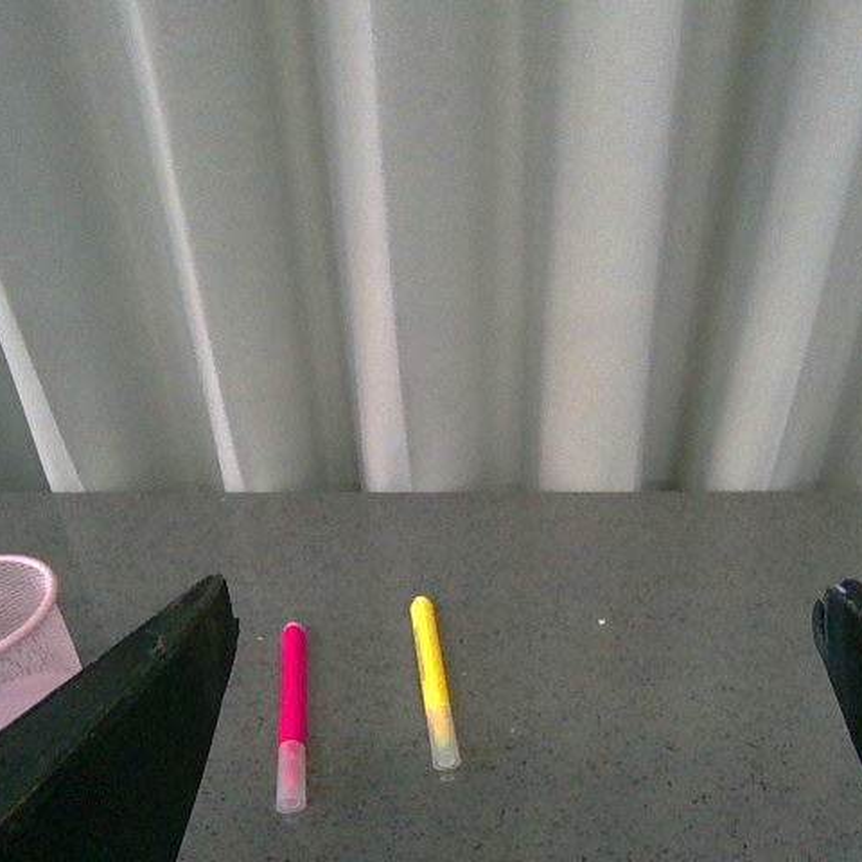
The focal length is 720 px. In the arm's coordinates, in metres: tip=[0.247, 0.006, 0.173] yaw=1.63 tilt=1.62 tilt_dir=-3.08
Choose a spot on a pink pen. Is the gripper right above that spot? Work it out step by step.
Pink pen: at (293, 645)
Where the gripper would land: below the picture
Gap right in the picture ≈ -0.124 m
Gap up in the picture ≈ 0.279 m
Picture right, in the arm's axes = (cos(yaw), sin(yaw)) = (cos(1.63), sin(1.63)) = (-0.059, 0.998)
Picture up, in the arm's axes = (-sin(yaw), cos(yaw)) = (-0.998, -0.059)
Move = gap right · picture right + gap up · picture up = -0.124 · (-0.059, 0.998) + 0.279 · (-0.998, -0.059) = (-0.271, -0.140) m
Goal = tip + move = (0.247, 0.006) + (-0.271, -0.140) = (-0.024, -0.134) m
Distance to move = √((-0.271)² + (-0.140)²) = 0.305 m
Lined up (within 0.02 m)? 0.305 ≥ 0.02, so no
